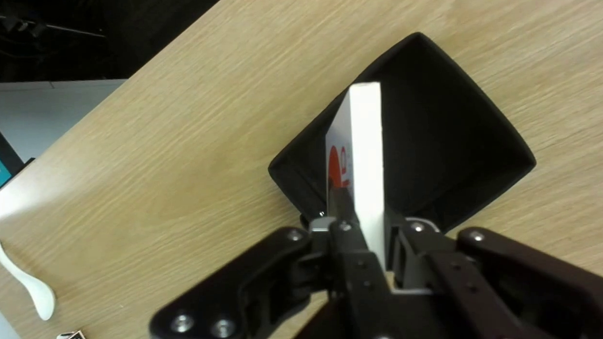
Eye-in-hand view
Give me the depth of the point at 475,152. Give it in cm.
approx. 33.3 cm
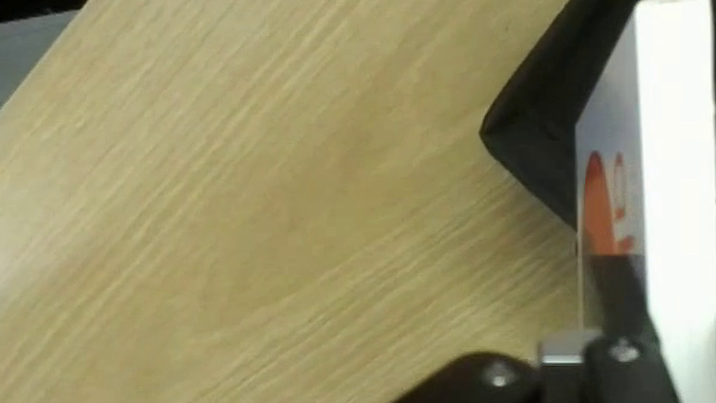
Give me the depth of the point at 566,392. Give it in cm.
approx. 12.4 cm
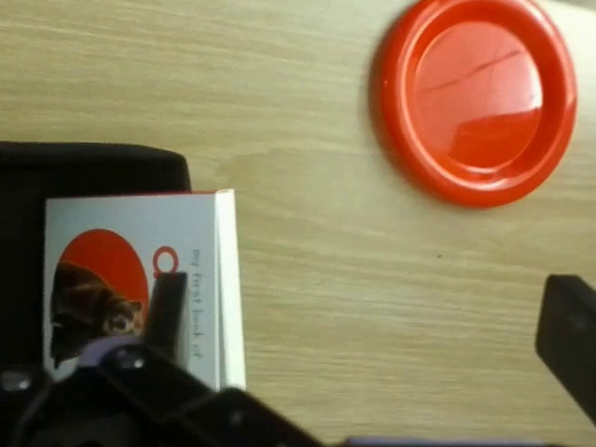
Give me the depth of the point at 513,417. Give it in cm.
approx. 43.7 cm
